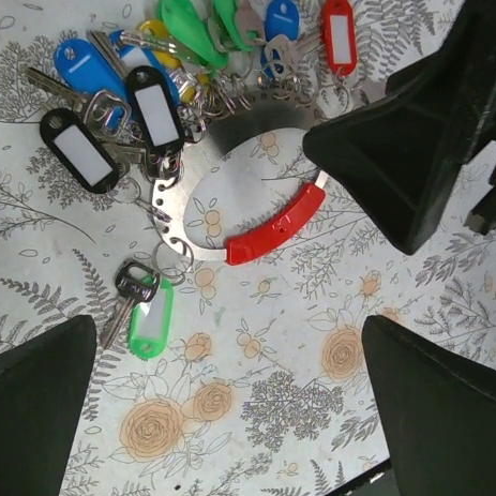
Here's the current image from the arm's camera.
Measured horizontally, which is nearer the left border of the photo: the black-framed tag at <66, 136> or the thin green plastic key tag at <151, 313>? the black-framed tag
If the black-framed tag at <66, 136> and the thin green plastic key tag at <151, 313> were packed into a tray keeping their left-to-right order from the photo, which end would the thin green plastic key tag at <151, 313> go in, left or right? right
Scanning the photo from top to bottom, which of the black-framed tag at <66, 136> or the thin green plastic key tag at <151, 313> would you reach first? the black-framed tag
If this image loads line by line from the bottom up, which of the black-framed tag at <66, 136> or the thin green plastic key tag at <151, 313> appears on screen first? the thin green plastic key tag
